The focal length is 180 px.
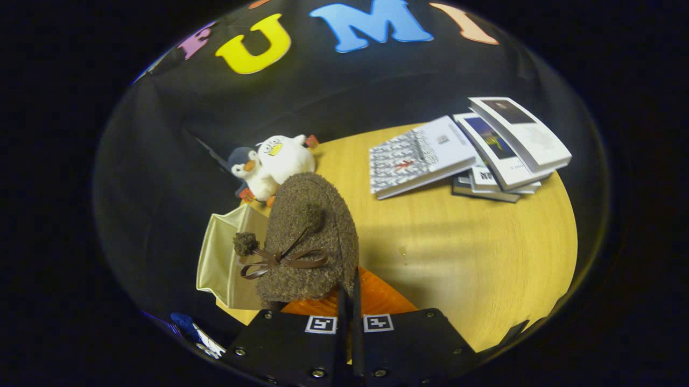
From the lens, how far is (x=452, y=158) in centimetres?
29.5

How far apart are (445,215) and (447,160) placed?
0.425 feet

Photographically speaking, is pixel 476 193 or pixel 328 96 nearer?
pixel 476 193

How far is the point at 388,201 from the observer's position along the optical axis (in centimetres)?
40.4

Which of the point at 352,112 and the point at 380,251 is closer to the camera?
the point at 380,251

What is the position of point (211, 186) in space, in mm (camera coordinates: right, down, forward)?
(-818, -92, 807)

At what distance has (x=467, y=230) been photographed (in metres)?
0.295

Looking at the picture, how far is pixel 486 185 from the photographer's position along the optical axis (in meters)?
0.259

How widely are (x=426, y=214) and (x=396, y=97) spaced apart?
1.468ft

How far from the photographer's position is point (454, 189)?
0.326 metres

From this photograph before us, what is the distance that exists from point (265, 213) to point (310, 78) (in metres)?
0.571

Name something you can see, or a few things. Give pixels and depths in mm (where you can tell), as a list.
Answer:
- pale storage box (220, 263): 366 mm
- round wooden bench (484, 252): 257 mm
- fuzzy brown shoe (309, 236)

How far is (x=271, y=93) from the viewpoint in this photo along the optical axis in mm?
504

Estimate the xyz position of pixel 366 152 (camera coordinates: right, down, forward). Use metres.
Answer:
(0.051, -0.170, 0.530)

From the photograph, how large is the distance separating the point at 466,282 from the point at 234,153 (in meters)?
0.692

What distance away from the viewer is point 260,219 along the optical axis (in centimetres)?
36.1

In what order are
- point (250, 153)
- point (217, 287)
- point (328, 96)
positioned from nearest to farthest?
point (217, 287) < point (250, 153) < point (328, 96)

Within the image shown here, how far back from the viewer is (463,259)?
27.2cm
